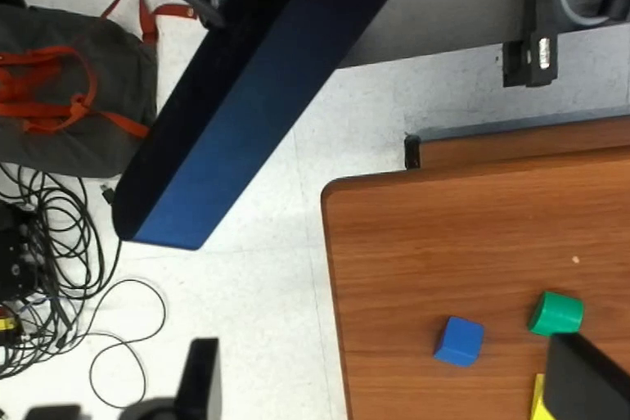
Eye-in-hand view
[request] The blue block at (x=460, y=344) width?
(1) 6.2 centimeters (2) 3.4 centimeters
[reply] 2
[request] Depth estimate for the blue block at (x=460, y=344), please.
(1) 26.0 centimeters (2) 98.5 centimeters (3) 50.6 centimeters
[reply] 3
